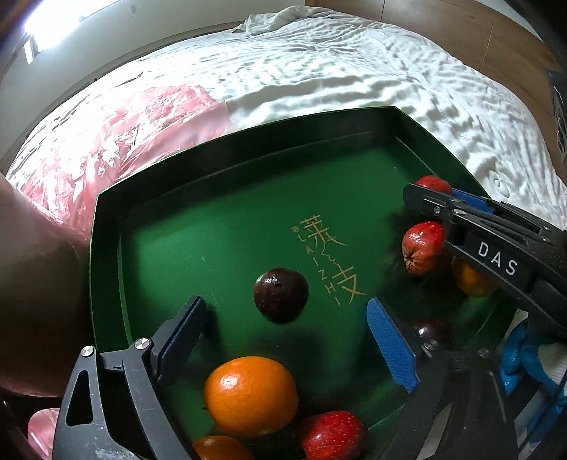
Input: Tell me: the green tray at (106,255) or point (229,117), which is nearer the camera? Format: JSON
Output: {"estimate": "green tray at (106,255)"}
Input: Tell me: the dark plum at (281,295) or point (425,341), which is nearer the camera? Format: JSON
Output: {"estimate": "point (425,341)"}
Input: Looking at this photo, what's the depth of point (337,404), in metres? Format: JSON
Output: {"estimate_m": 0.088}
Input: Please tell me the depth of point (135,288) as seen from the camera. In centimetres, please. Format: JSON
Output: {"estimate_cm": 12.0}
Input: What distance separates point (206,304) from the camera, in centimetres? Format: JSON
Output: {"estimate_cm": 11.6}
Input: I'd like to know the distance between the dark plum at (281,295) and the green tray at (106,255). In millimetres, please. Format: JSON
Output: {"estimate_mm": 129}
